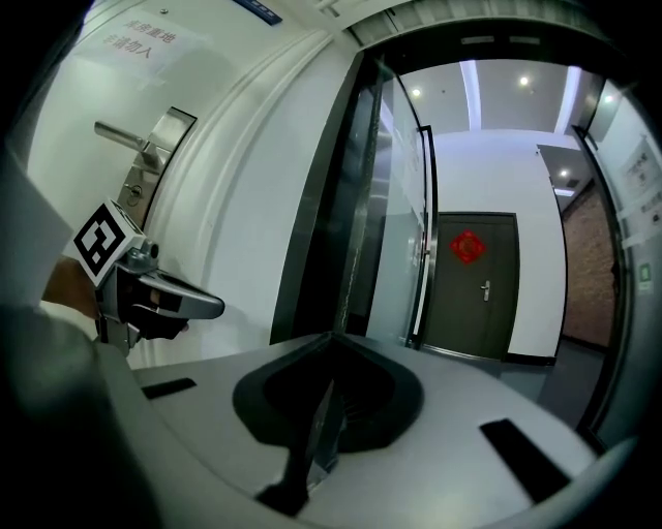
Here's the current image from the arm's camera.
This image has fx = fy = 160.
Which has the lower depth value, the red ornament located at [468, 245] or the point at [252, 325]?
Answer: the point at [252, 325]
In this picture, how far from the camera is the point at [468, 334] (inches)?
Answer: 62.7 in
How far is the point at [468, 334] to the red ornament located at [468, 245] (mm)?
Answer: 1242 mm
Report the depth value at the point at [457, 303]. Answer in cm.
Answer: 177.7 cm
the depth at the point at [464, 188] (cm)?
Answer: 193.0 cm
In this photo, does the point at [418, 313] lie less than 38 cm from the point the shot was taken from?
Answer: no
